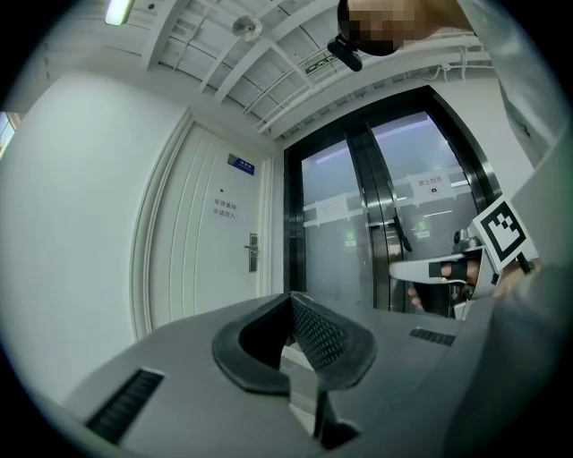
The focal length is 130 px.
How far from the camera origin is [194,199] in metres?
0.849

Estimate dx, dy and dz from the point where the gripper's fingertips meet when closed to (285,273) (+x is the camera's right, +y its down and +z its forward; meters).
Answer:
(-0.017, 0.407, 1.197)

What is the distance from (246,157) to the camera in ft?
4.133

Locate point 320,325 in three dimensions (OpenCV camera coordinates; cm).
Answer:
(2.0, 5.7, 6.8)

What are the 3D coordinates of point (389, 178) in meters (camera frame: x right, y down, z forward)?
(0.815, -0.388, 0.883)

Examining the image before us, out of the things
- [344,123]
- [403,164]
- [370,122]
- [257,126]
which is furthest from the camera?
[257,126]

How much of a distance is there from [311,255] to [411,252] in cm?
84.2

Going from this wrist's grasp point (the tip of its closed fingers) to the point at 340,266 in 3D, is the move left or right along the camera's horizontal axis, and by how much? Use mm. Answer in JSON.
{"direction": "right", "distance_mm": 451}

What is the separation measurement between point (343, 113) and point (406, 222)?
1.368 m

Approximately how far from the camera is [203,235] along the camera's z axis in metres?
0.863

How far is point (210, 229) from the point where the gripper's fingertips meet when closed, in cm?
97.5

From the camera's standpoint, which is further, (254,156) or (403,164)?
(254,156)

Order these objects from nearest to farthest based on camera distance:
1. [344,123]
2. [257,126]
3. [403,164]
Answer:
1. [403,164]
2. [344,123]
3. [257,126]

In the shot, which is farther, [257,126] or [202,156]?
[257,126]

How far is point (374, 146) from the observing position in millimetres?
996

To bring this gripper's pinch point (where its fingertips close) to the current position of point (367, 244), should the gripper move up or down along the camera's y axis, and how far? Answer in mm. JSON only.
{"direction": "down", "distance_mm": 78}

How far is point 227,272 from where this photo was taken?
3.099ft

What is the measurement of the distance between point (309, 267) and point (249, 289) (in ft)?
1.957

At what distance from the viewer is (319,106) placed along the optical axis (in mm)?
1159

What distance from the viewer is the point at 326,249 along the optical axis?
119.3cm

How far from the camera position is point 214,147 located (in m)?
1.003

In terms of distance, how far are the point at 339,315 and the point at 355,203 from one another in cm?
118.3

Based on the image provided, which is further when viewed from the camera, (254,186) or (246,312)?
(254,186)

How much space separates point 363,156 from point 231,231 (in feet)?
4.412

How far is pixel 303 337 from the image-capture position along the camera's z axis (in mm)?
81

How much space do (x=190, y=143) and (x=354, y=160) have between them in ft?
4.638

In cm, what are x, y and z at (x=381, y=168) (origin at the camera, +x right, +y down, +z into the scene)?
(80.3, -49.4, 94.2)
